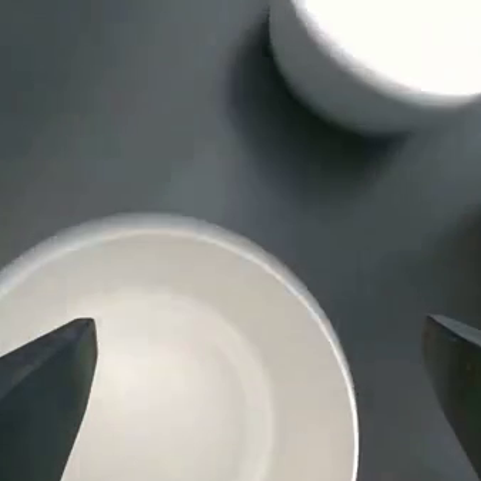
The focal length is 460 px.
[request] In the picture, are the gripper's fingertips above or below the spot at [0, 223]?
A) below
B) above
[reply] A
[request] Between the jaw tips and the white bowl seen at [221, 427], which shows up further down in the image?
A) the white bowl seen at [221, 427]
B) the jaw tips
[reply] A
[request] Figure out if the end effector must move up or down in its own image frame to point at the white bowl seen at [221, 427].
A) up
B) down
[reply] B
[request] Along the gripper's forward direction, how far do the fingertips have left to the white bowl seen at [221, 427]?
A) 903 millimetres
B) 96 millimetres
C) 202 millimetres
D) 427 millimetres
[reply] B
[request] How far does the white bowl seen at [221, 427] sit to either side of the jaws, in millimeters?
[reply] 10 millimetres to the left
